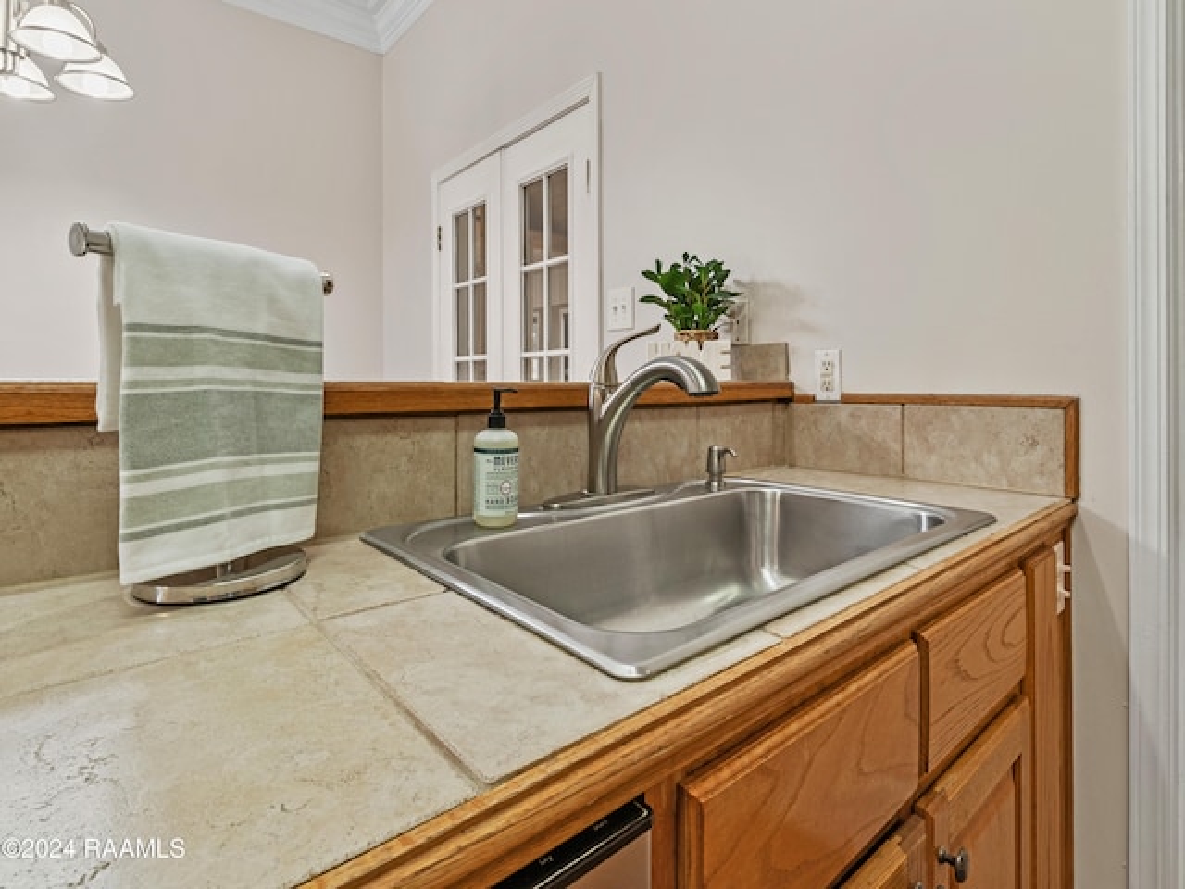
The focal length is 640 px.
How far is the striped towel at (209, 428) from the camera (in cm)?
58.6
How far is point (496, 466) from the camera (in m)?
0.816
